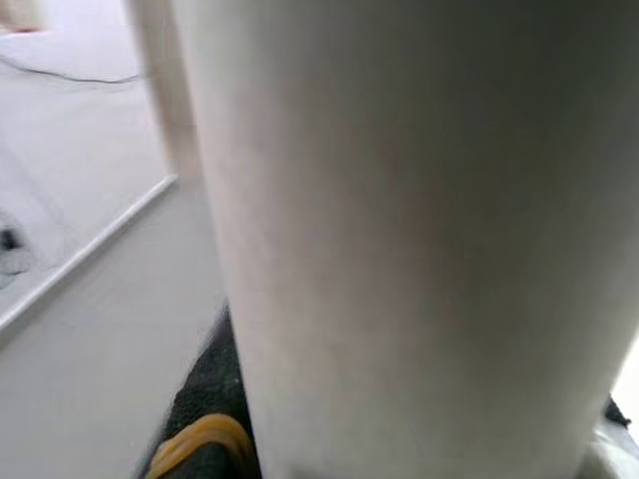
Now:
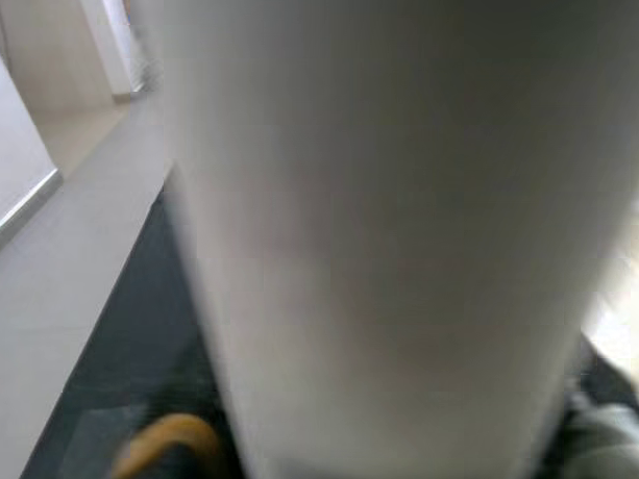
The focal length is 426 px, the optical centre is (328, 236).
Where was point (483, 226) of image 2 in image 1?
out of view
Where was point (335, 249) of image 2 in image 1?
out of view
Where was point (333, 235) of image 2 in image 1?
out of view
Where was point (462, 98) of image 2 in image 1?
out of view
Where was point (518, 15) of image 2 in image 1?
out of view
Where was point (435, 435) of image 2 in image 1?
out of view
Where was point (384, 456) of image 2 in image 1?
out of view
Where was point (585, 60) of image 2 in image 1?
out of view
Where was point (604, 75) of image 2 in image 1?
out of view
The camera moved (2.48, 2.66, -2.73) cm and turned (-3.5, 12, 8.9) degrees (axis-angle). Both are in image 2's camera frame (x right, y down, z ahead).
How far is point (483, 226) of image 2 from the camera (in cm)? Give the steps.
Same point in image 1: out of view, so can't triangulate
Estimated depth ≈ 4.8 cm
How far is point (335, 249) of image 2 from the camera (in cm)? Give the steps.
Same point in image 1: out of view, so can't triangulate
Estimated depth ≈ 5.0 cm
